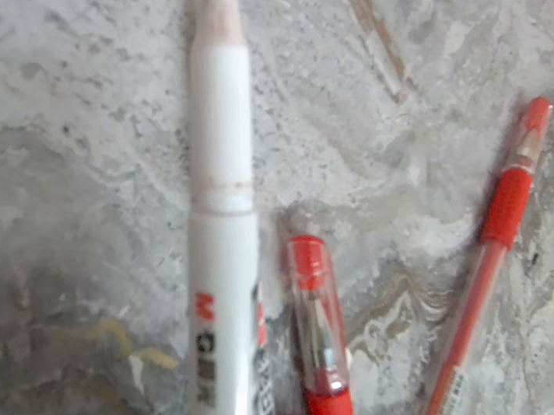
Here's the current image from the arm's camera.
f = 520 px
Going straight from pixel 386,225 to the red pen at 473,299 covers five centimetres.
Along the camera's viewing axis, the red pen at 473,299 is eighteen centimetres out.
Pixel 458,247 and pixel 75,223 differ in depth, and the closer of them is pixel 75,223.
